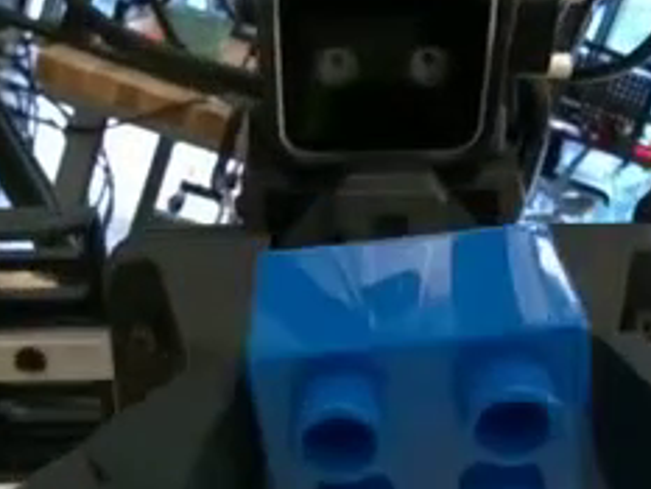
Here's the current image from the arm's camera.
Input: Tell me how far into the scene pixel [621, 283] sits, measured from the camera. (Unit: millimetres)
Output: Estimated at 163 mm.
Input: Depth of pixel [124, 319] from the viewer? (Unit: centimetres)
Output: 17 cm, roughly.
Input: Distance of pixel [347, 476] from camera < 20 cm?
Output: yes
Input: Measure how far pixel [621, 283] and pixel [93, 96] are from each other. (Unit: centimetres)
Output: Estimated: 146 cm.
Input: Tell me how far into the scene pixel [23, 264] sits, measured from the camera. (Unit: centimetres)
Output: 19 cm or so.
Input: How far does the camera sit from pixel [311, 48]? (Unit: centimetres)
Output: It's about 19 cm away.
